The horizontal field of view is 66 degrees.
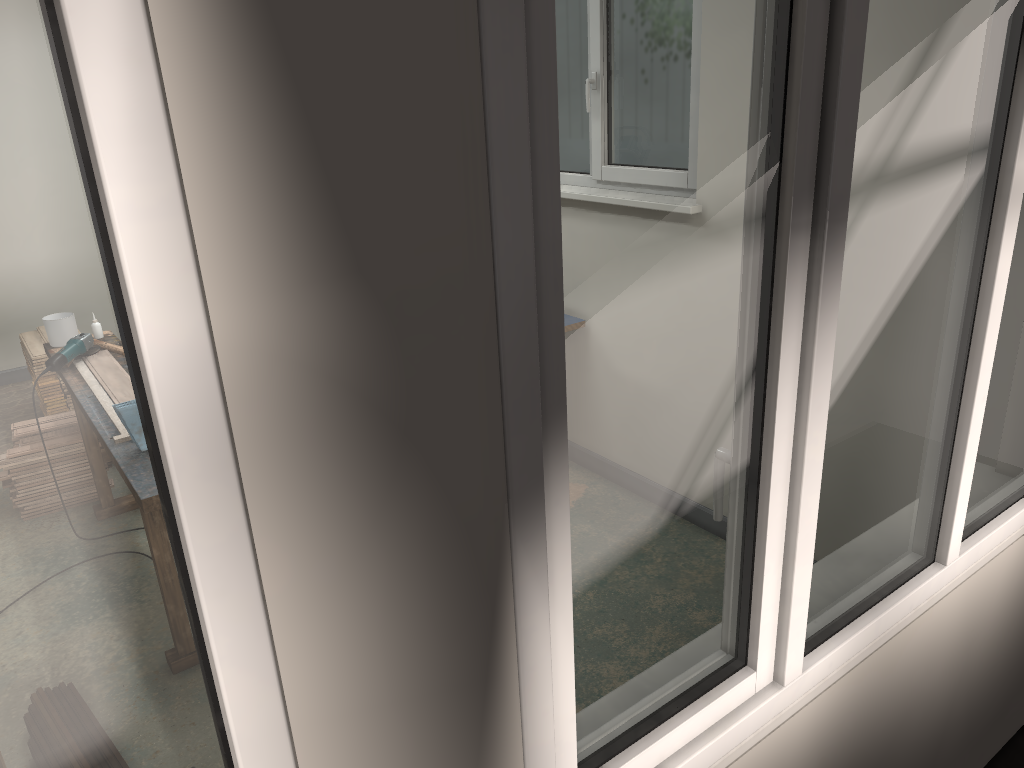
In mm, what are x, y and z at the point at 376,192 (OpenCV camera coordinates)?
(-110, -156, 641)

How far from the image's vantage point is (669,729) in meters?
1.172

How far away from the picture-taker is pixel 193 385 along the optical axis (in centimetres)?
59.4

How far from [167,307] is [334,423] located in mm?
169

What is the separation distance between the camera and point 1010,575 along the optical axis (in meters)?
1.839

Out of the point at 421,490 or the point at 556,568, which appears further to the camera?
the point at 556,568

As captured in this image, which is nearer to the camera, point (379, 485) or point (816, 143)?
point (379, 485)

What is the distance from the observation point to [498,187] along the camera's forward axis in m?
0.710

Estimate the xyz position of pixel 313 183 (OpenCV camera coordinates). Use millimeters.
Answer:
(-153, -155, 608)

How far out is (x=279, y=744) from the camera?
72.8cm

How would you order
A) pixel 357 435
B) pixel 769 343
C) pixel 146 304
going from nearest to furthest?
pixel 146 304
pixel 357 435
pixel 769 343

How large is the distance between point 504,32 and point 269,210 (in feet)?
0.842

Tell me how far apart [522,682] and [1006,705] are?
1.840m

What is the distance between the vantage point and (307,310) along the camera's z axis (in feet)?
2.075

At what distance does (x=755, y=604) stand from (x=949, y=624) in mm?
729

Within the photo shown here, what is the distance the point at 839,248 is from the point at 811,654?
2.399 ft

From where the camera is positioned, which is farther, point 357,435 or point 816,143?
point 816,143

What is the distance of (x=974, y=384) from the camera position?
145.3 centimetres

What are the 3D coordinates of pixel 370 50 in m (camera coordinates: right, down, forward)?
(-0.109, -0.257, 0.607)

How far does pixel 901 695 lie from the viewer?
1627 mm

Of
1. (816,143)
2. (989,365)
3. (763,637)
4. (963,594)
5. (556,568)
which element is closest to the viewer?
(556,568)

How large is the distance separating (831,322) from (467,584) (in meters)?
0.637

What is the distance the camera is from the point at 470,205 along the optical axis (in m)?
0.698
